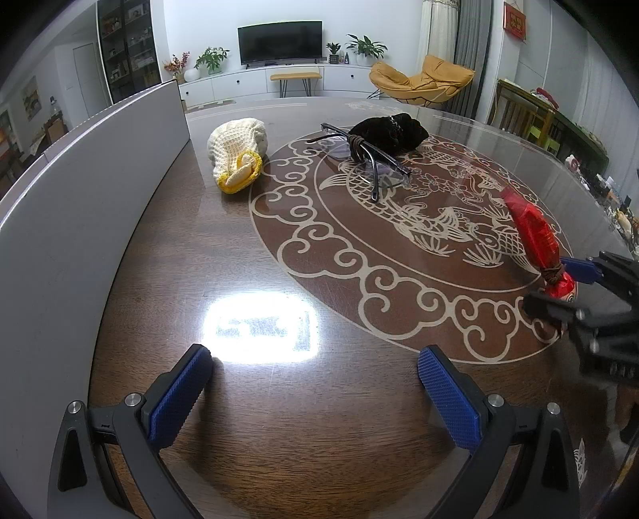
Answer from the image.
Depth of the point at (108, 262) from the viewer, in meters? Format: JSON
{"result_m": 0.135}
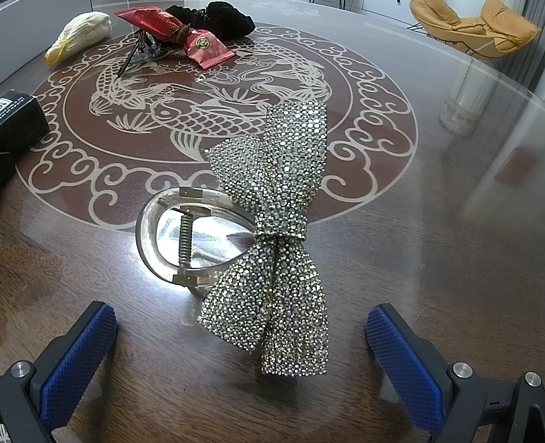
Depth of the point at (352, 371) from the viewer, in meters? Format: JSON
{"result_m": 0.107}
